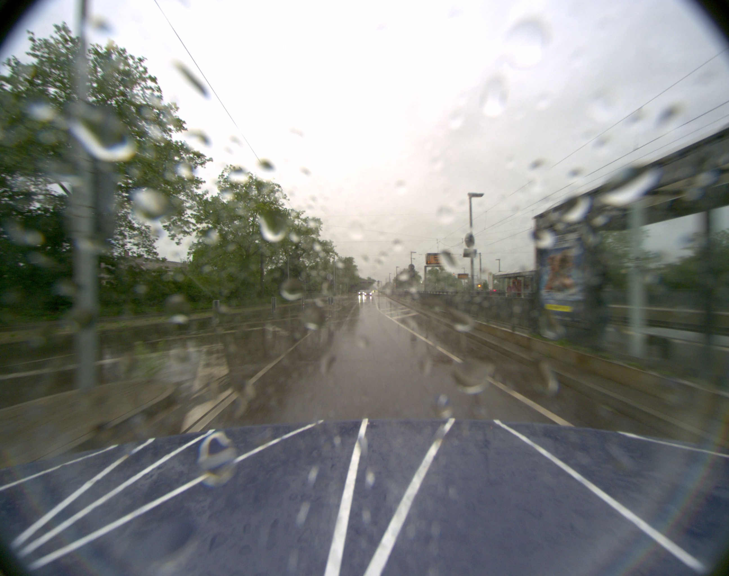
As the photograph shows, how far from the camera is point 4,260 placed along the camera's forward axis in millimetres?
12762

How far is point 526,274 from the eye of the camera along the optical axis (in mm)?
22794

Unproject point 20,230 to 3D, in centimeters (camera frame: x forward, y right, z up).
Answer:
(1545, -2082, 362)

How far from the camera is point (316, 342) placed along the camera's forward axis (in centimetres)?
830

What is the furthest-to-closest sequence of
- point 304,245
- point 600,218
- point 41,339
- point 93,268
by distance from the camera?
1. point 304,245
2. point 93,268
3. point 41,339
4. point 600,218

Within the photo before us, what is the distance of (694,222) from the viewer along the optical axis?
4184mm

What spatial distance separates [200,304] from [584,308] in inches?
1031

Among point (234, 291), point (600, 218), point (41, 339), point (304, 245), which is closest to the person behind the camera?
point (600, 218)

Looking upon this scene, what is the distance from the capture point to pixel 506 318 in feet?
22.0

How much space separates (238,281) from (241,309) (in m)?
7.40

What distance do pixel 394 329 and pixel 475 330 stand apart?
3.25m

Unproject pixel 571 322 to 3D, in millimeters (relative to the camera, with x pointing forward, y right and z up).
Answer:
(4459, 3589, -550)

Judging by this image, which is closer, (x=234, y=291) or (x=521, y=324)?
(x=521, y=324)

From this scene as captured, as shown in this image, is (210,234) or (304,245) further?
(304,245)

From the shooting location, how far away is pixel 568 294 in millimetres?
4576

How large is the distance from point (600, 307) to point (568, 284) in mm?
681

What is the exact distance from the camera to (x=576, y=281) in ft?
14.4

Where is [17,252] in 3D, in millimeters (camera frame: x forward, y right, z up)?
(12659, -17241, 1887)

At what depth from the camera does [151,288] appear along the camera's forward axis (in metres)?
19.1

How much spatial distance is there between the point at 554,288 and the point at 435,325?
664 cm

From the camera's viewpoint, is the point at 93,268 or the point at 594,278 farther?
the point at 93,268

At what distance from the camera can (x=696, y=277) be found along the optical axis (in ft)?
78.5

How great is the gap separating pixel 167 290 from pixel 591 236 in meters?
25.2
